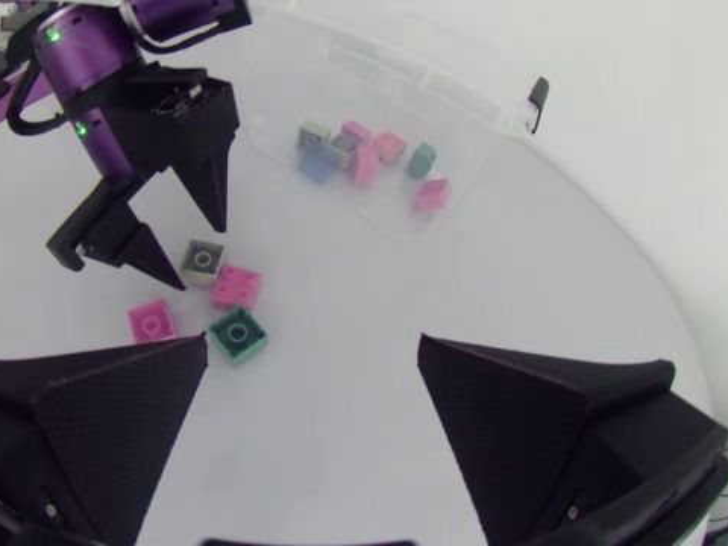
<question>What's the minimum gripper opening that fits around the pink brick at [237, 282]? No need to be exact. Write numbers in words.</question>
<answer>Three centimetres</answer>
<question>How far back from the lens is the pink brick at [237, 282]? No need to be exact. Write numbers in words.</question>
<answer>Twenty-six centimetres</answer>
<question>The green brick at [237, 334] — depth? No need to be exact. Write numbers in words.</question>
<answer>Twenty-four centimetres</answer>
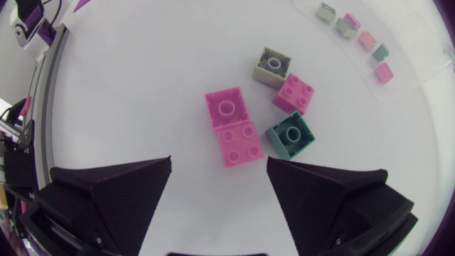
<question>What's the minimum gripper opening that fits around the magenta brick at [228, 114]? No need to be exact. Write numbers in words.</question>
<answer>Three centimetres</answer>
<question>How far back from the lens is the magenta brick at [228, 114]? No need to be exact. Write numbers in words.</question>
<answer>Thirteen centimetres</answer>
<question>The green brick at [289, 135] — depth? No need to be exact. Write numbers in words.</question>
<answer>Fourteen centimetres</answer>
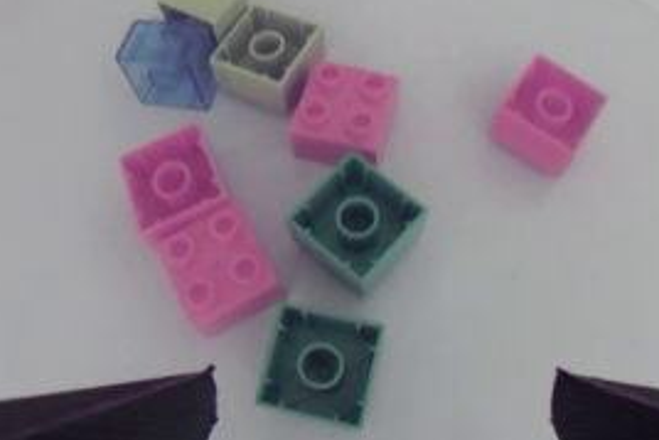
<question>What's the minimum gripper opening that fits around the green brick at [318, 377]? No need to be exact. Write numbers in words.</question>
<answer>Three centimetres</answer>
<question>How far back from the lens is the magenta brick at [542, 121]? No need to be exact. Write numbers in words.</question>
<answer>Nineteen centimetres</answer>
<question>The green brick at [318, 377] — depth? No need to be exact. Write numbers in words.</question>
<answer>Sixteen centimetres</answer>
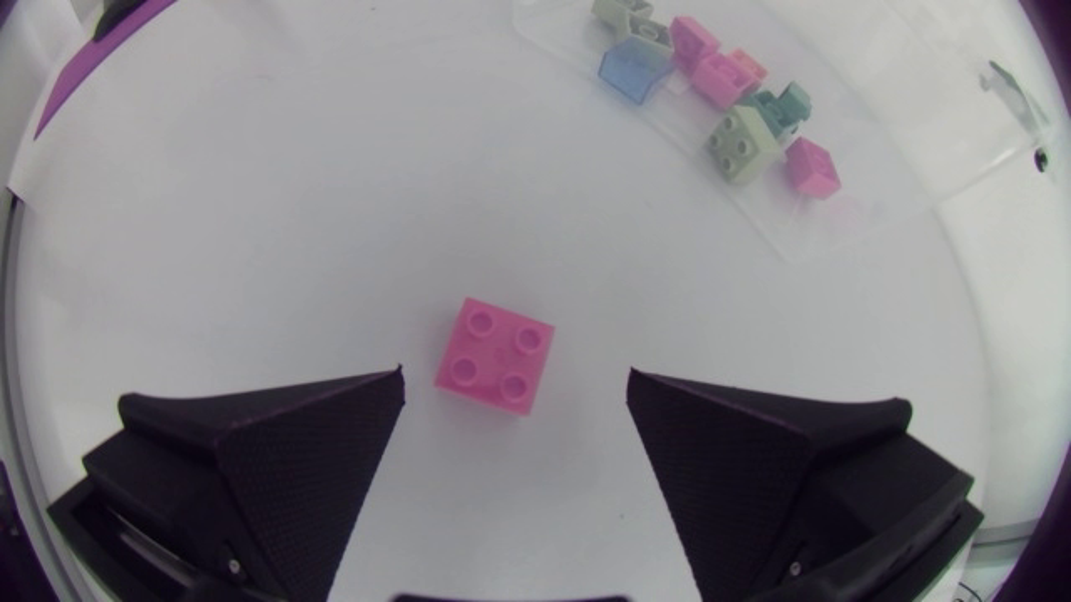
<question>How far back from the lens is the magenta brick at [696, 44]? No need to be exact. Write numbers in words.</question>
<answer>Nineteen centimetres</answer>
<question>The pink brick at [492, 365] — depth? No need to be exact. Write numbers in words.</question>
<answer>Twelve centimetres</answer>
